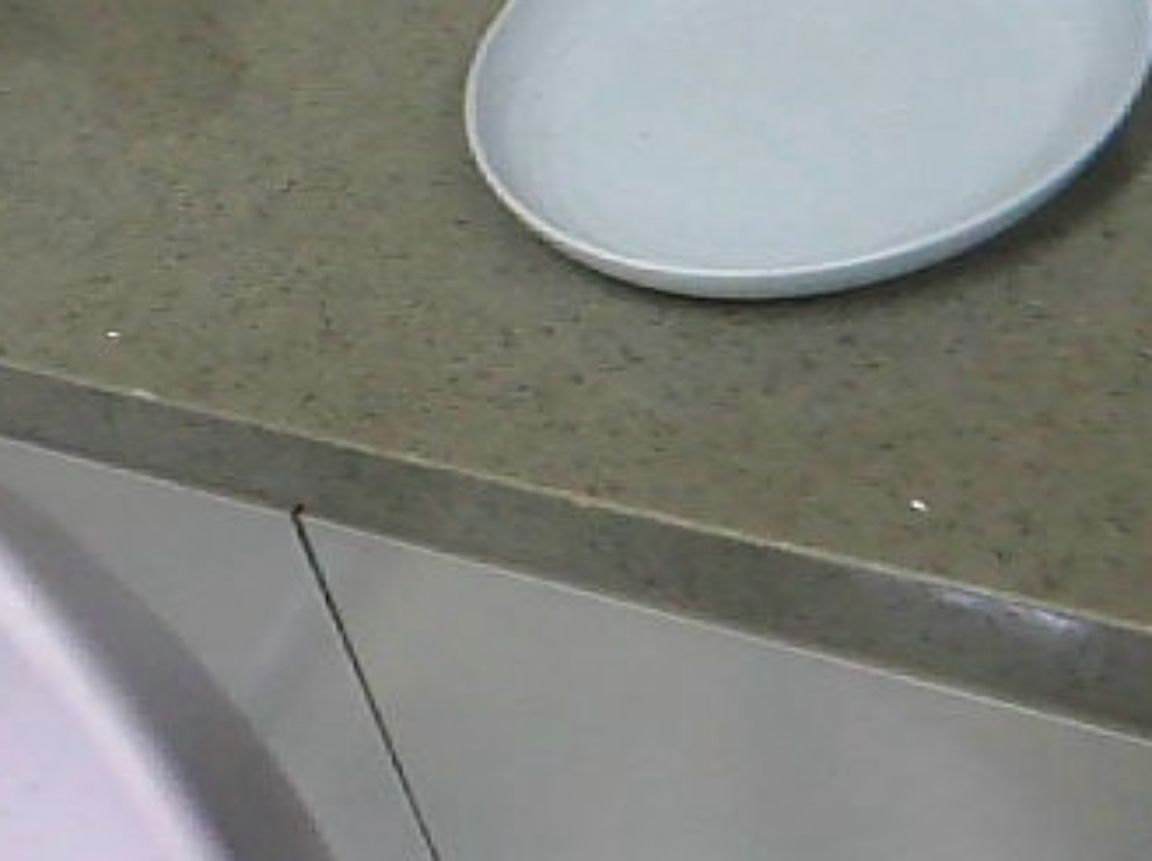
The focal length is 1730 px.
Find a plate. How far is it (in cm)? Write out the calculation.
Location: (772, 89)
Endpoints: (467, 89), (1139, 89)
Size in pixels = 1139 - 467 = 672 px
Actual size: about 22.1 cm
Distance from the camera = focal length * actual size / size in pixels = 1730 * 22.1 / 672 = 56.9 cm
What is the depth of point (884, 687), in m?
0.539
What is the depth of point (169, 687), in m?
0.102
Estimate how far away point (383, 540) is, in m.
0.617
